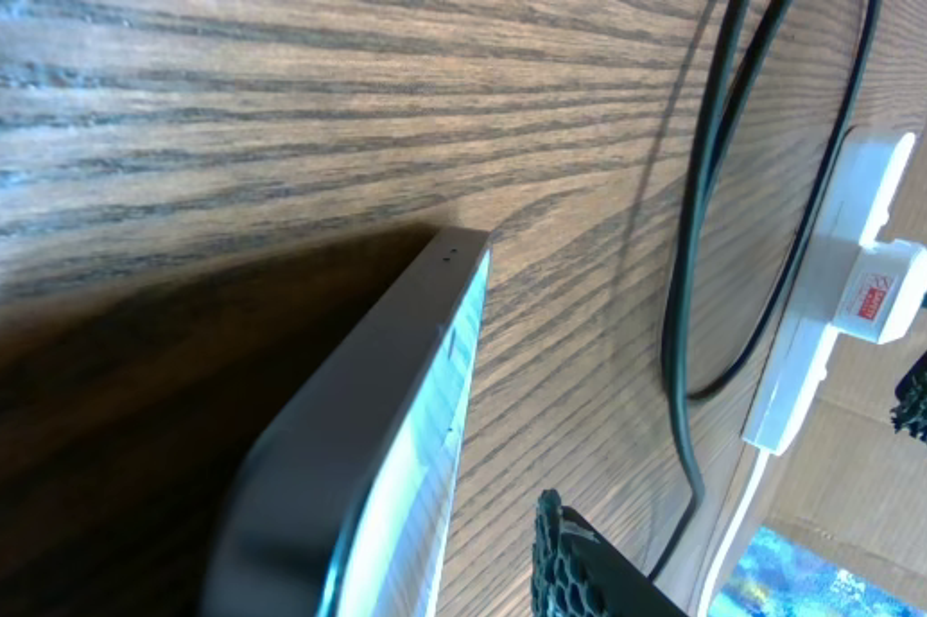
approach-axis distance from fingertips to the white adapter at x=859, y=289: 219 mm
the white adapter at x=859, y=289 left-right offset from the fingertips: 229 mm to the right
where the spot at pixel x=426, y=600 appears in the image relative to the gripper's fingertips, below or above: below
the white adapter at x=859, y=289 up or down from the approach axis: down
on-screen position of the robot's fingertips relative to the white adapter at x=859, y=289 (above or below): below
